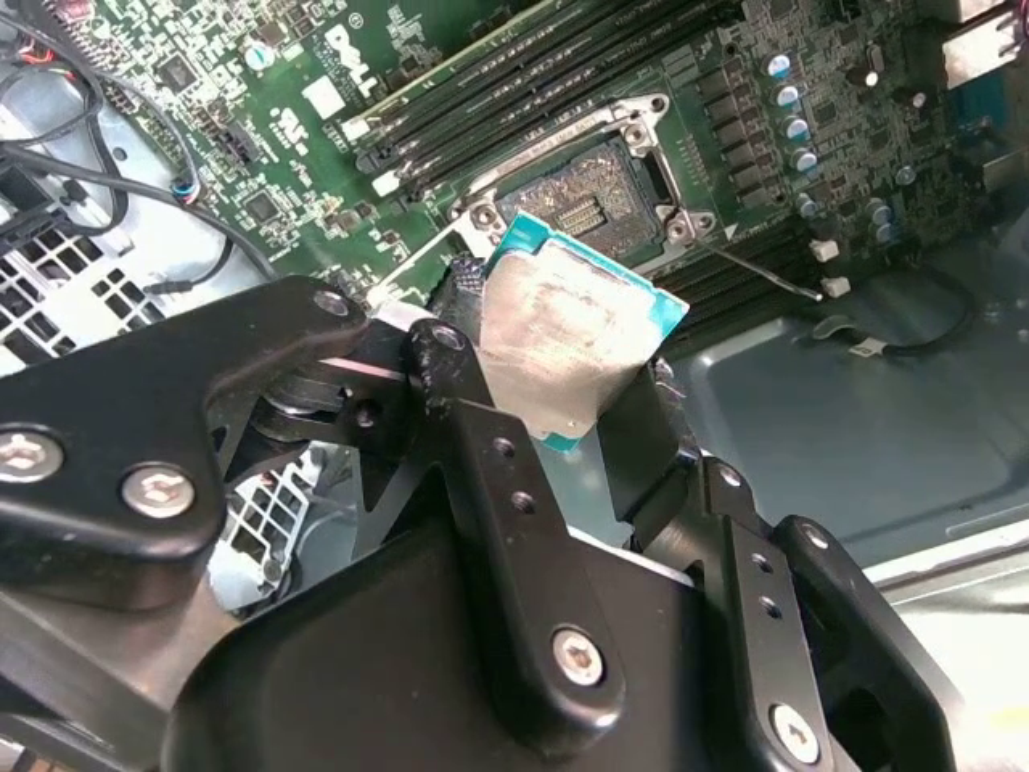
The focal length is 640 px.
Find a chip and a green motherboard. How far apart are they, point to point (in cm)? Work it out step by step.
Chip: at (177, 76), depth ~ 25.0 cm
Green motherboard: at (351, 127), depth ~ 24.0 cm
Offset in the image plane ~ 7.6 cm
Depth offset = 25.0 - 24.0 = 1.0 cm
Total distance = sqrt(offset in the image plane**2 + depth offset**2) = sqrt(7.6**2 + 1.0**2) = 7.7 cm
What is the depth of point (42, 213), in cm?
23.9
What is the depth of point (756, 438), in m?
0.267
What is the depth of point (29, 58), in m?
0.238
